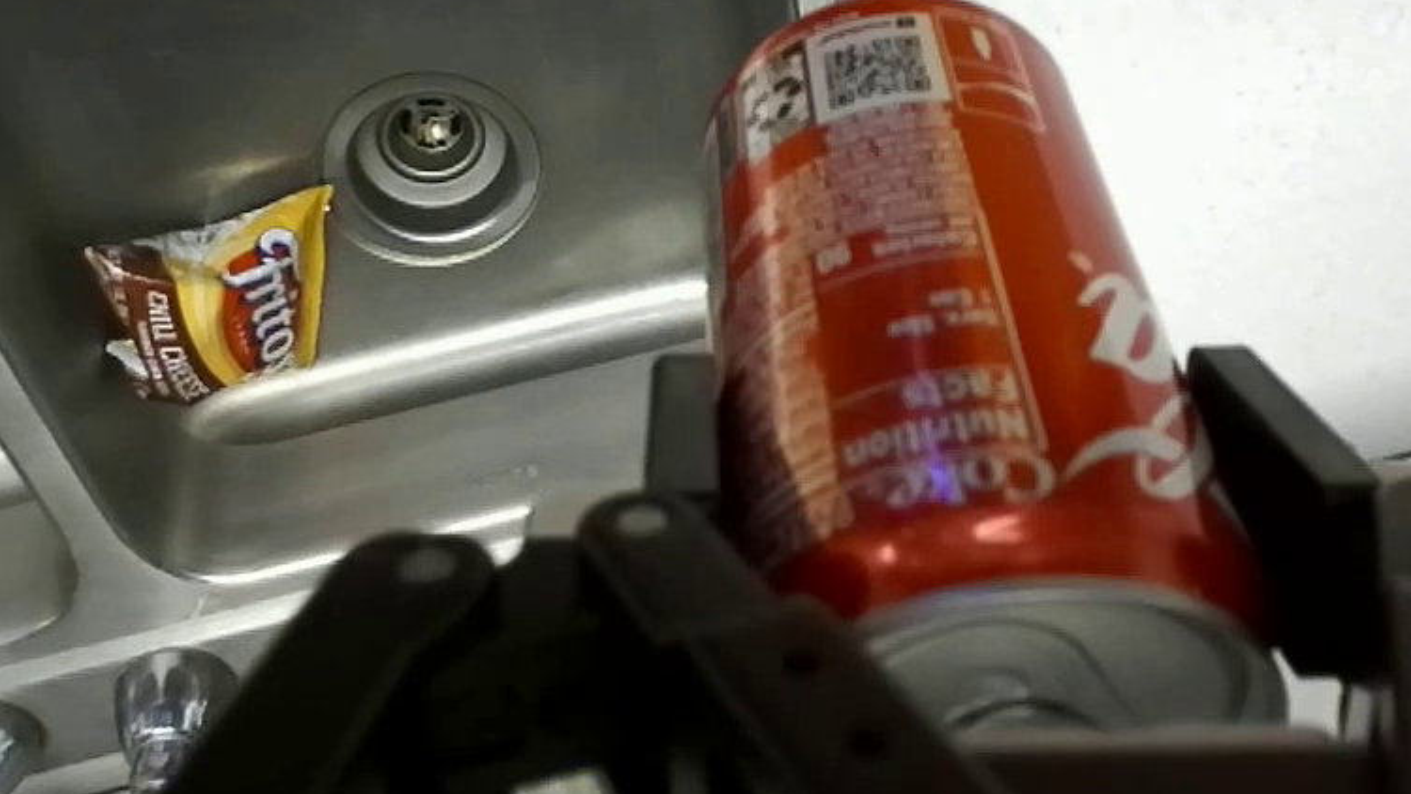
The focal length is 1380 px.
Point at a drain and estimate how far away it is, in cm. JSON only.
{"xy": [428, 145], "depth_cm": 68.6}
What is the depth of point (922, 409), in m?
0.137
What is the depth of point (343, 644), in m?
0.106
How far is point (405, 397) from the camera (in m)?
0.739
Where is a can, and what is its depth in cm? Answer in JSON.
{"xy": [962, 450], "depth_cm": 13.3}
